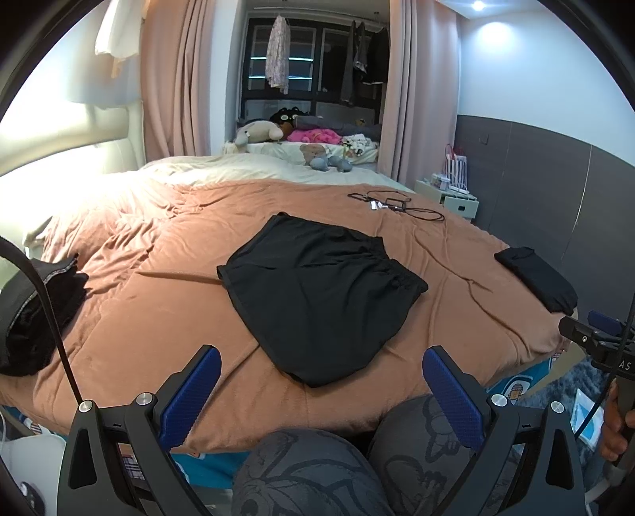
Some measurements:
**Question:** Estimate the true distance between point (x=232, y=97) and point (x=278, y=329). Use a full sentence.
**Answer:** The estimated distance from point (x=278, y=329) to point (x=232, y=97) is 171.2 cm.

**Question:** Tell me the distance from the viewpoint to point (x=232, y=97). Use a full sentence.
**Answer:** Point (x=232, y=97) lies at roughly 129.3 cm from the camera.

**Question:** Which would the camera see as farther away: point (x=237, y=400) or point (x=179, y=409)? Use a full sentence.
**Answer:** Ranking point (x=237, y=400) and point (x=179, y=409) by depth, the farther comes out as point (x=237, y=400).

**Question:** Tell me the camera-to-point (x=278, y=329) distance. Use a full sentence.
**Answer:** From where the picture was taken, point (x=278, y=329) is about 33.9 cm away.

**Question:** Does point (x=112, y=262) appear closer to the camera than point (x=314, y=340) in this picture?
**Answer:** no

